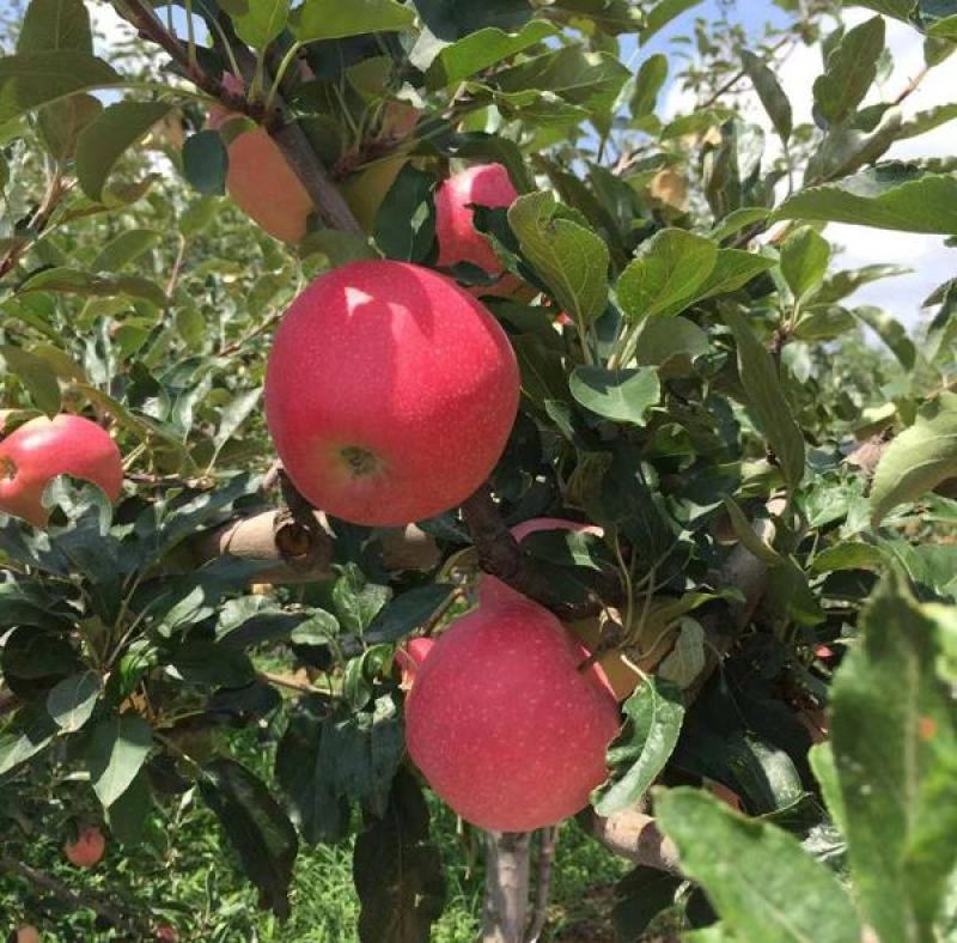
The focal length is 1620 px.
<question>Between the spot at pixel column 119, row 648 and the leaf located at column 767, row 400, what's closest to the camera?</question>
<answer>The leaf located at column 767, row 400</answer>
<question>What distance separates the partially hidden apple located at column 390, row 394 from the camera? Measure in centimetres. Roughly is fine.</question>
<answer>53 cm</answer>
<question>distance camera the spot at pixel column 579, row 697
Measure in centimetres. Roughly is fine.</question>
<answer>59 cm</answer>
